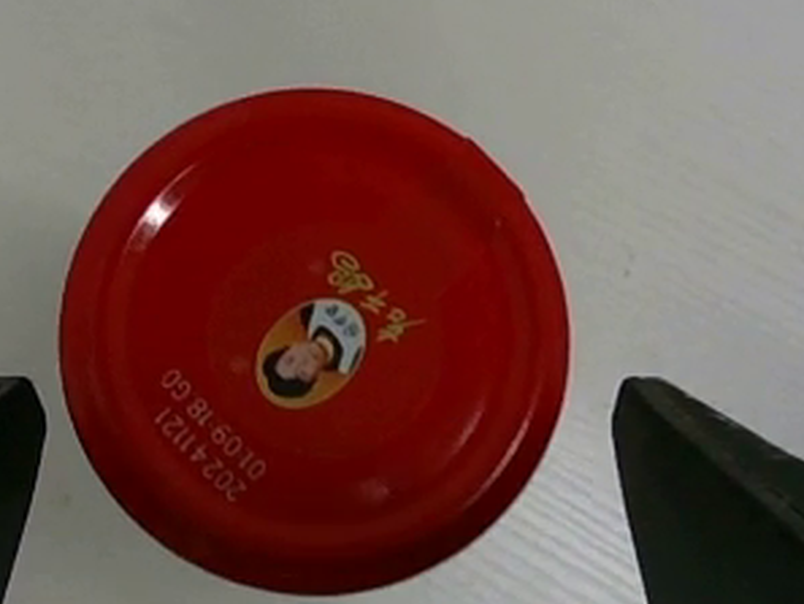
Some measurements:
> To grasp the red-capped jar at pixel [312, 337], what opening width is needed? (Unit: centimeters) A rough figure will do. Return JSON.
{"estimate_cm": 7}
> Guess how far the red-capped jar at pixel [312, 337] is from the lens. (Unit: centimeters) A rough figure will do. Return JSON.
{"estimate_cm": 13}
